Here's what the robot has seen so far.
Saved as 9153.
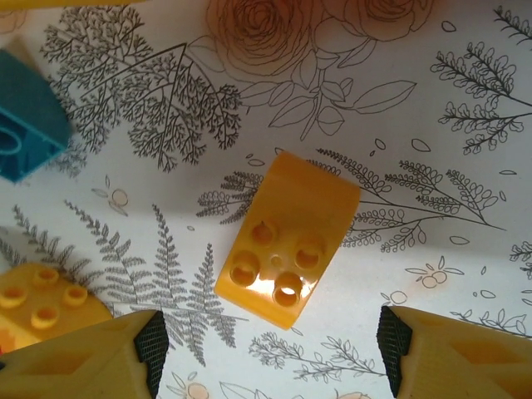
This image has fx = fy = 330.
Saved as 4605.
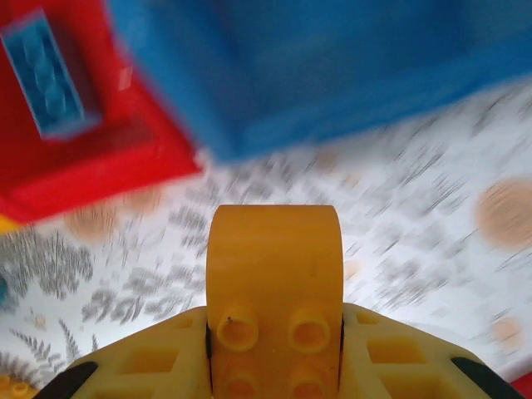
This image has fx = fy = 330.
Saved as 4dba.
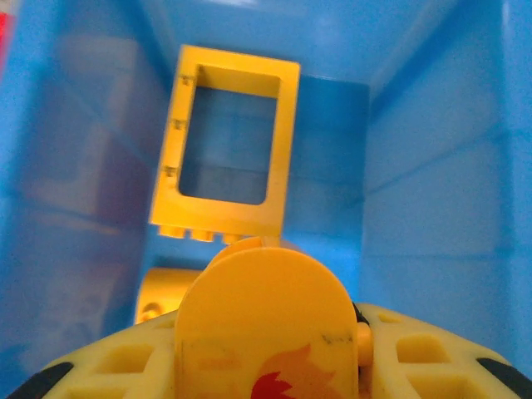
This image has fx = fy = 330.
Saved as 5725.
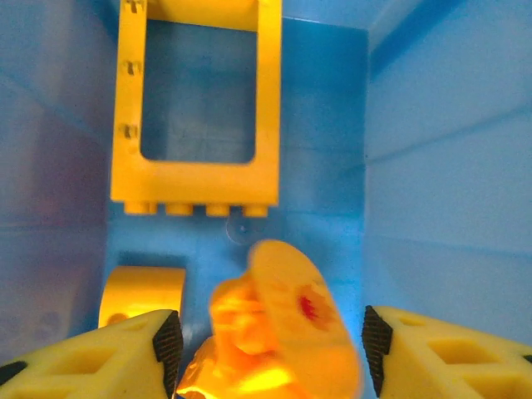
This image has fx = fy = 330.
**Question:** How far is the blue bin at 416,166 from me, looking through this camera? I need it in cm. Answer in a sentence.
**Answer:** In camera coordinates, the blue bin at 416,166 has a depth of 13.3cm.

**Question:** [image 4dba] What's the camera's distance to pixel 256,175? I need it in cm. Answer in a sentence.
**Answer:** The distance between the camera and pixel 256,175 comes out to 19.3cm.

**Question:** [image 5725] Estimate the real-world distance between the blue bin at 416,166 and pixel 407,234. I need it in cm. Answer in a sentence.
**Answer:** Taking depth into account, the blue bin at 416,166 and pixel 407,234 are 2.8cm apart.

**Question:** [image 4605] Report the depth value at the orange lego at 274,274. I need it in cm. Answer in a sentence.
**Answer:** From where the picture was taken, the orange lego at 274,274 is about 7.5cm away.

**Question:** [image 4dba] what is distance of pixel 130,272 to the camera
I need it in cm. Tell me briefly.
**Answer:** The depth of pixel 130,272 is 16.4cm.

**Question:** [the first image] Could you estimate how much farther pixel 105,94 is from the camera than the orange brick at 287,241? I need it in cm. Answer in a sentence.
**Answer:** The depth gap between the orange brick at 287,241 and the farther pixel 105,94 is 2.0cm.

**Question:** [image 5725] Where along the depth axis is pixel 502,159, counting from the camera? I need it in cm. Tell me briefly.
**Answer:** The camera depth at pixel 502,159 is 9.4cm.

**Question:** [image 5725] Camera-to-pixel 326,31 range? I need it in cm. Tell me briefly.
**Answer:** The distance from the camera to pixel 326,31 is 17.0cm.

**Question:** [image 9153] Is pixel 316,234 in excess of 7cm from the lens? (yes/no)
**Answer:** Yes

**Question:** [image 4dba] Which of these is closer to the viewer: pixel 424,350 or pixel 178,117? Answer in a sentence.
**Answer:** Of pixel 424,350 and pixel 178,117, nearest the camera position is pixel 424,350.

